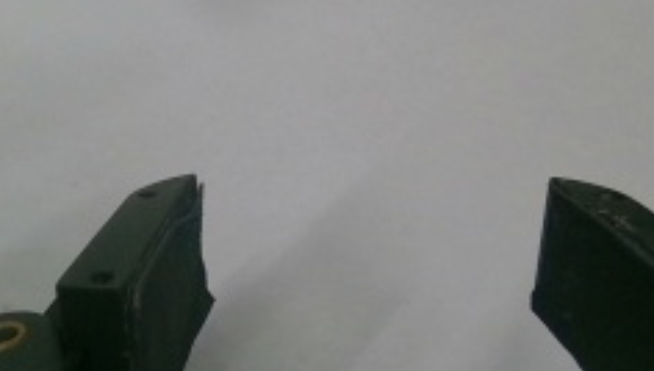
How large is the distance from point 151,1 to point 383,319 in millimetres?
110

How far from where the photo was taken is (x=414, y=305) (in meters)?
0.142

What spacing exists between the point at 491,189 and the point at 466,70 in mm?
45

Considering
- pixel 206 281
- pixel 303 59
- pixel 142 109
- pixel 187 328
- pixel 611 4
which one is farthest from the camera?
pixel 611 4

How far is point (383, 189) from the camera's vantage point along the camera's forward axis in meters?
0.159

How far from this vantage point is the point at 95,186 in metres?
0.134

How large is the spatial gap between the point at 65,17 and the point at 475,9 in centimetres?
13.4

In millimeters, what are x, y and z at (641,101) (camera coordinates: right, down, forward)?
(109, -29, 213)

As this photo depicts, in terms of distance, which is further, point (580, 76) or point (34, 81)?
point (580, 76)

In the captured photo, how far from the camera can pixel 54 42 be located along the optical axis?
0.153 m

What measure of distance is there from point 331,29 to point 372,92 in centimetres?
2.6

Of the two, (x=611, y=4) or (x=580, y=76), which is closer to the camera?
(x=580, y=76)

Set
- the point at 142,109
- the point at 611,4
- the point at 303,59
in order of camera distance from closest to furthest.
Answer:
1. the point at 142,109
2. the point at 303,59
3. the point at 611,4

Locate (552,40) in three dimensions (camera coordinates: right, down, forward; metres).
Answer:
(0.080, -0.051, 0.218)

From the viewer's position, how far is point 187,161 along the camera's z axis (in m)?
0.145

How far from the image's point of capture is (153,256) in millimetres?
76

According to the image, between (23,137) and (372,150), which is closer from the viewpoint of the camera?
(23,137)

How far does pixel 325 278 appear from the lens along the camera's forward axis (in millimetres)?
139

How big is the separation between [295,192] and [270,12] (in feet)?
0.209

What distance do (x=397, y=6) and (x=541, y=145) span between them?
65mm

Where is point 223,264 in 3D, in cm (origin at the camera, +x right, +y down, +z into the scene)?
(-2.3, 1.8, 13.3)

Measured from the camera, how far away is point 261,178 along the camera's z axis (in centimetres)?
14.9

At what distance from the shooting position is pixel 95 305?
0.067 metres
